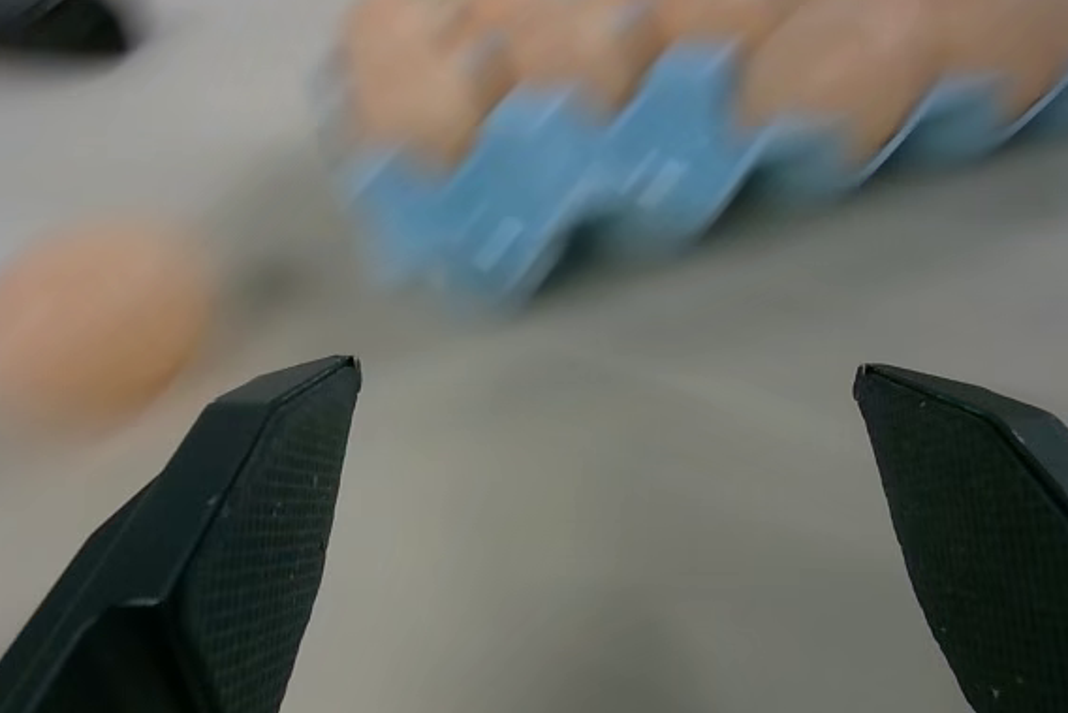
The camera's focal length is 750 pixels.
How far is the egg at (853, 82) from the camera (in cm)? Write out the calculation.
True span ≈ 4.3 cm
Endpoints: (787, 21), (900, 125)
Span in pixels = sqrt((900 - 787)^2 + (125 - 21)^2) = 154 px
Distance = focal length * true span / span in pixels = 750 * 4.3 / 154 = 20.9 cm
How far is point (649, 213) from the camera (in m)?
0.184
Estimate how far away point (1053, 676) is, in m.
0.064
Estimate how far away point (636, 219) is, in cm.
18.6
